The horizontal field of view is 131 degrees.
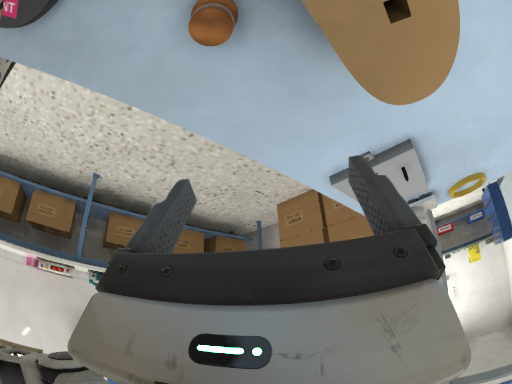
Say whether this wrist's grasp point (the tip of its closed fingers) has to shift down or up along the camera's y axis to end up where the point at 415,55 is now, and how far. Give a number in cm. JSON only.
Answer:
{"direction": "up", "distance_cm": 7.8}

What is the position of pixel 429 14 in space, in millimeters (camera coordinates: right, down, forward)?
(98, -100, 71)

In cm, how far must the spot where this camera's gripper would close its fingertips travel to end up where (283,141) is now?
17.9

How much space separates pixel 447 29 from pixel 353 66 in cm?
7.3

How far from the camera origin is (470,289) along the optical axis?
9.125 feet

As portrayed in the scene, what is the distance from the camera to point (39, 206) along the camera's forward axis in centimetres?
131.8

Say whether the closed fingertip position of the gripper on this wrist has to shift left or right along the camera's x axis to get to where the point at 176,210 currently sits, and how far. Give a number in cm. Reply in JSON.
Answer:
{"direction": "left", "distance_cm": 5.8}

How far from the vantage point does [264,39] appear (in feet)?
0.570

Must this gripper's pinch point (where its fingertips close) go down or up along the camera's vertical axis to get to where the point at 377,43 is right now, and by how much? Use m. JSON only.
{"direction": "up", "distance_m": 0.078}

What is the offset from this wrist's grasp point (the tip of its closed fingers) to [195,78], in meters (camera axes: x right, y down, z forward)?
(-0.072, -0.111, 0.057)

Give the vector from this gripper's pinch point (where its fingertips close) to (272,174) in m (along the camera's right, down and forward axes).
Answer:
(0.127, -0.135, 1.681)

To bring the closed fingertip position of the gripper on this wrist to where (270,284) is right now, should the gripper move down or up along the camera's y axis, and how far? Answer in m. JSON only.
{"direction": "down", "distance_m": 0.033}

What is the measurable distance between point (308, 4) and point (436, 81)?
0.369 ft

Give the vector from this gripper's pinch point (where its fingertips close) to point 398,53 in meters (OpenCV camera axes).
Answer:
(0.080, -0.077, -0.052)

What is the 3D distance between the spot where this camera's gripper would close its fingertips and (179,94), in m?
0.157

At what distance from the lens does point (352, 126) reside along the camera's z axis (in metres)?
0.287

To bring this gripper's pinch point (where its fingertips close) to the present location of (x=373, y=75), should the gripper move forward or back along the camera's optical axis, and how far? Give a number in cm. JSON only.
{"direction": "back", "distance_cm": 3.4}

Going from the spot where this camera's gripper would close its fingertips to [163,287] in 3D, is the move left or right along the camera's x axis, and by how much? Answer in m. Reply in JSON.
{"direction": "left", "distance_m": 0.036}

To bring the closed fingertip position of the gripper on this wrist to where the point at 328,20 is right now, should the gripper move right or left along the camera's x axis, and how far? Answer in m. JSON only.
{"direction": "right", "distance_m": 0.029}

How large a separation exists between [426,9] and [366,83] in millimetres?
67
